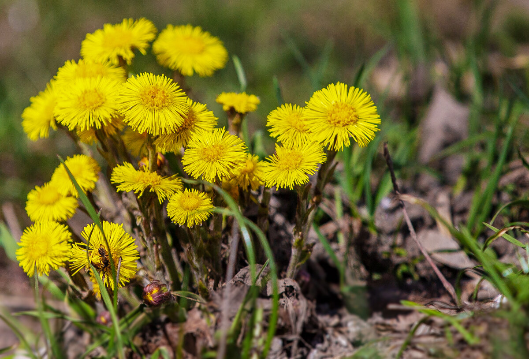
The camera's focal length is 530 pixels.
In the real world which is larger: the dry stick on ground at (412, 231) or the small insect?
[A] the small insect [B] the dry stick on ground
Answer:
[B]
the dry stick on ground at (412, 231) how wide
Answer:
0.002 m.
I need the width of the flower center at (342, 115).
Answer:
0.011 m.
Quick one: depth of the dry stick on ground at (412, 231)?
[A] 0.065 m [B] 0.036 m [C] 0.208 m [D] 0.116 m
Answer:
[C]
